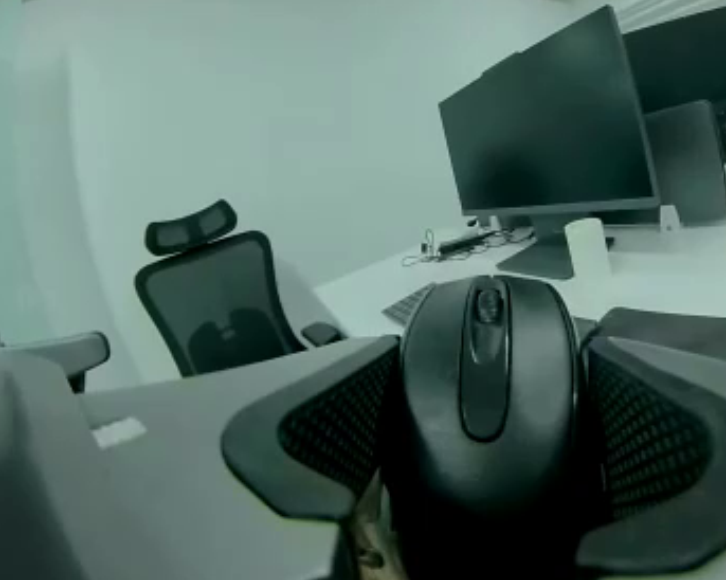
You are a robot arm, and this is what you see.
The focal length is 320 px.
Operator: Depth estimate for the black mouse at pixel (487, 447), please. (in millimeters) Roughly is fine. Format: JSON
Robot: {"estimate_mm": 88}
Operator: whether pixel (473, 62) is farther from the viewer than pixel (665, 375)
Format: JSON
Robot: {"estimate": true}
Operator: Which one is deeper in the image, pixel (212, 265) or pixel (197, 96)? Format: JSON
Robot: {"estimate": "pixel (197, 96)"}
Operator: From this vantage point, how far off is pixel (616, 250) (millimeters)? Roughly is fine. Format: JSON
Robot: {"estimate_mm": 487}
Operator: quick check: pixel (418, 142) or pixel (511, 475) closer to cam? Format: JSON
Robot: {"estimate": "pixel (511, 475)"}
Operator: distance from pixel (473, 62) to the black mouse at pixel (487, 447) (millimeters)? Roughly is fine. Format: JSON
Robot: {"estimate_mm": 2593}
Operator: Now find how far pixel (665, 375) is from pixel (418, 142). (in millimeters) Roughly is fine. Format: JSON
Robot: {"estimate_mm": 2034}
